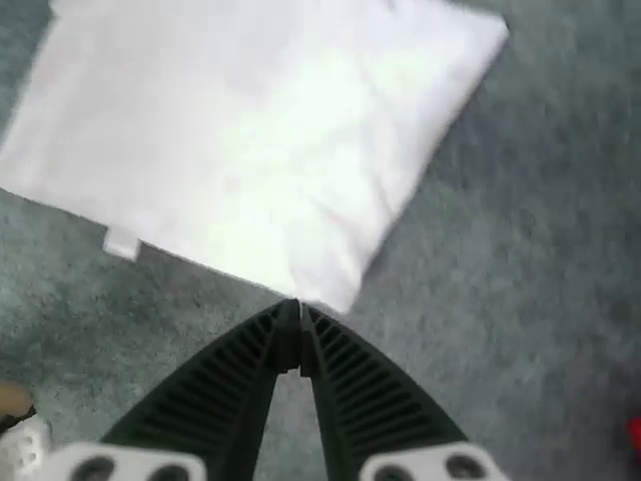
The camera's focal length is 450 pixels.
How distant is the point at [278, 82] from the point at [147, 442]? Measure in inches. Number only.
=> 6.5
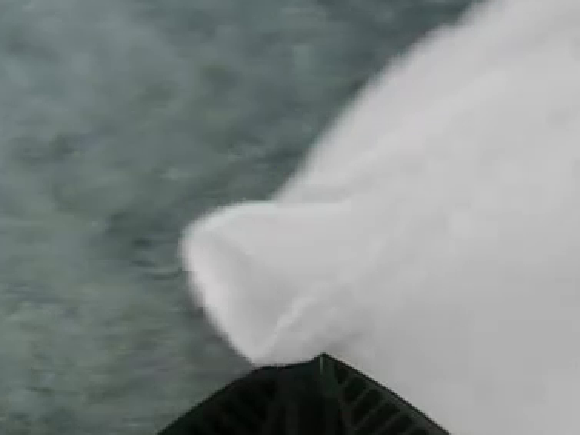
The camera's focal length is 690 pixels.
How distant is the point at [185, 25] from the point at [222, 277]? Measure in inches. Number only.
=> 1.8
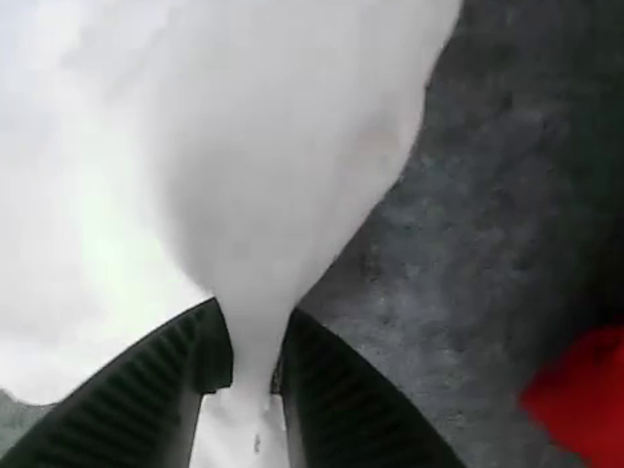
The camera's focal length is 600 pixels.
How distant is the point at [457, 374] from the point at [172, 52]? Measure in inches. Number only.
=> 5.7
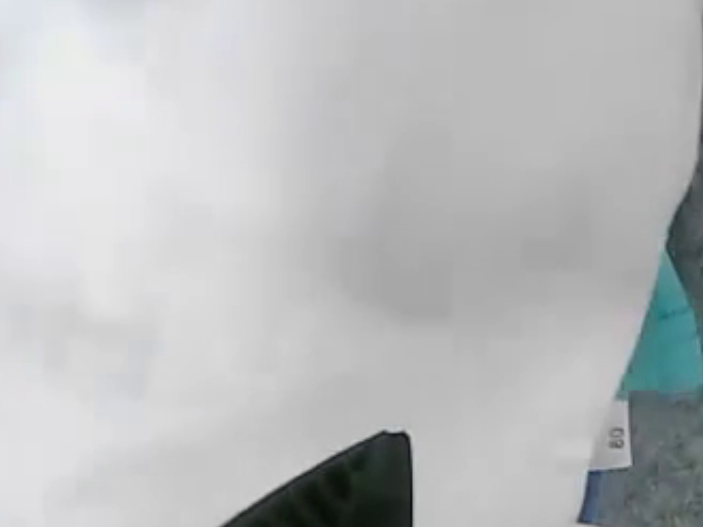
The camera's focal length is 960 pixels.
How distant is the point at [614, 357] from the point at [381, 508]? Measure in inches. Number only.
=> 4.6
